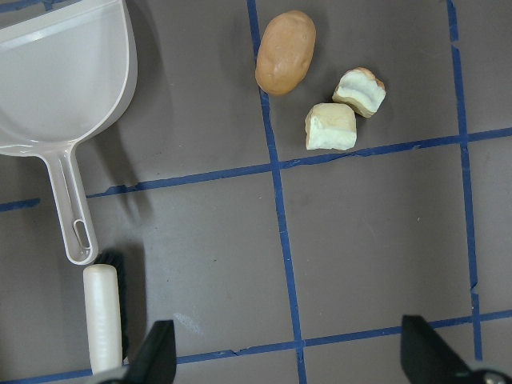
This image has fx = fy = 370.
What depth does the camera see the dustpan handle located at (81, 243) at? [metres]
0.394
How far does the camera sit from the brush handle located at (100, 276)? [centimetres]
42.4
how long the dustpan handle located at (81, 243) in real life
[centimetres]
12.6
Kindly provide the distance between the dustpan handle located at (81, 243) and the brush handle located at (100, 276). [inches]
2.0
